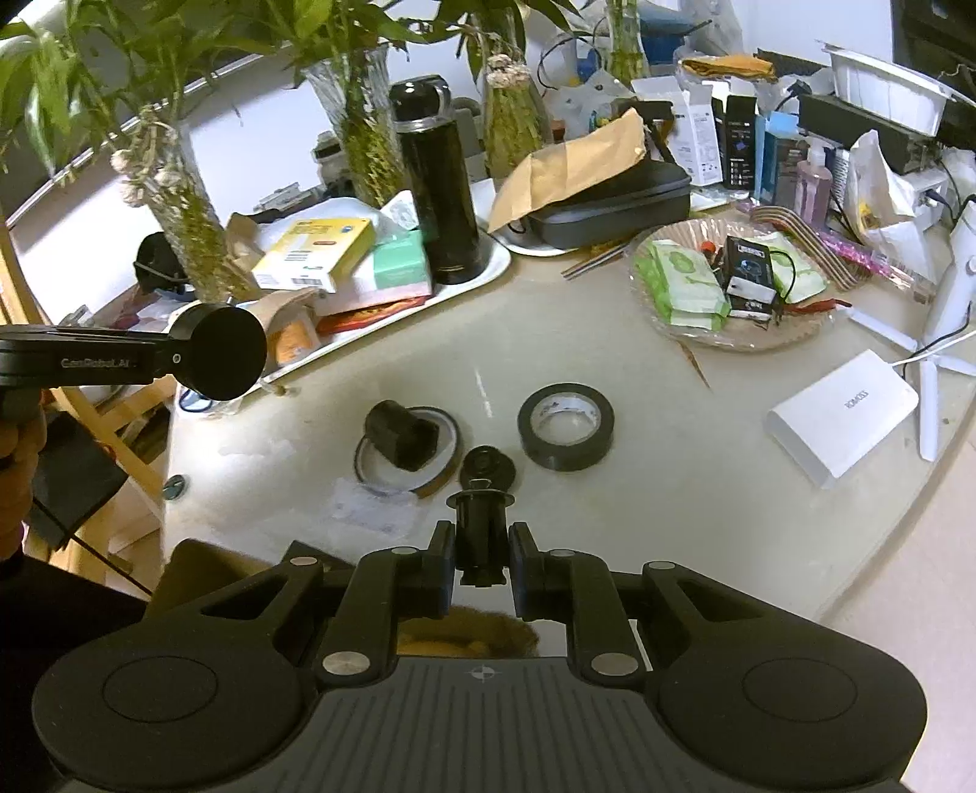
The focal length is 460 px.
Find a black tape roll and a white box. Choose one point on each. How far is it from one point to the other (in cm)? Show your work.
Black tape roll: pixel (577, 455), depth ≈ 31.9 cm
White box: pixel (845, 414), depth ≈ 28.0 cm
Difference in the image plane ≈ 22.4 cm
Depth difference = 31.9 − 28.0 = 3.9 cm
Total distance = √(difference in the image plane² + depth difference²) = √(22.4² + 3.9²) = 22.7 cm
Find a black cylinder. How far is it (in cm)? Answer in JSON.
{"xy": [425, 125], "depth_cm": 37.8}
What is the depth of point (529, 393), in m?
0.389
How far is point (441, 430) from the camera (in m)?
0.374
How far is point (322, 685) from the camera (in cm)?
5.2
